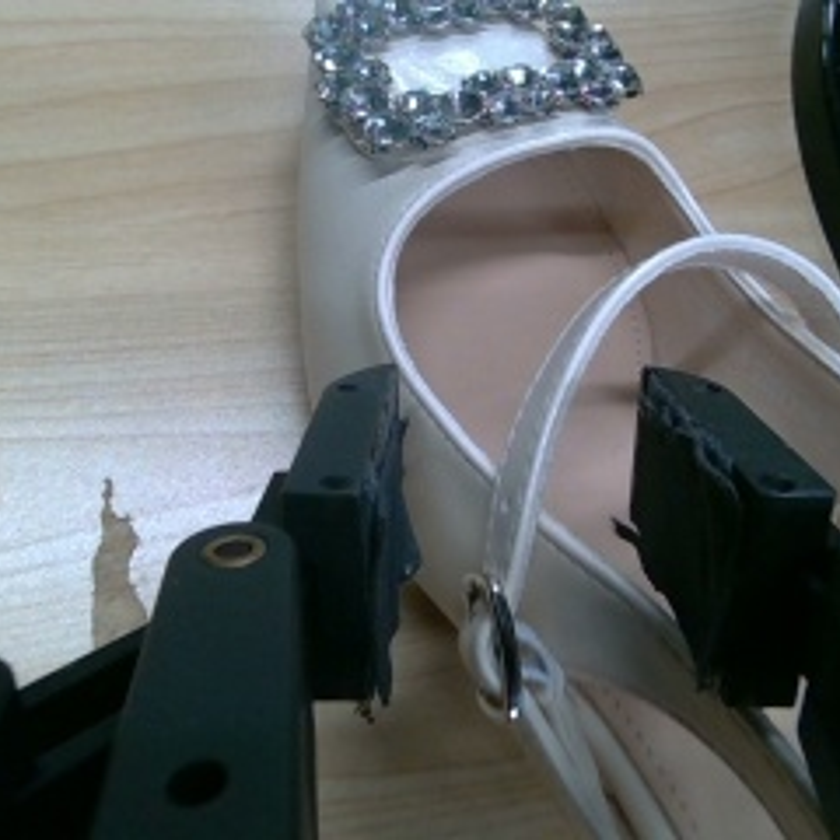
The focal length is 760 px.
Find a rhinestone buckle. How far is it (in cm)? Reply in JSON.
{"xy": [390, 120], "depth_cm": 14.7}
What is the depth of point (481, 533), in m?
0.11
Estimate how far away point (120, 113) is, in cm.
16.4
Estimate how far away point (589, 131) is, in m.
0.16
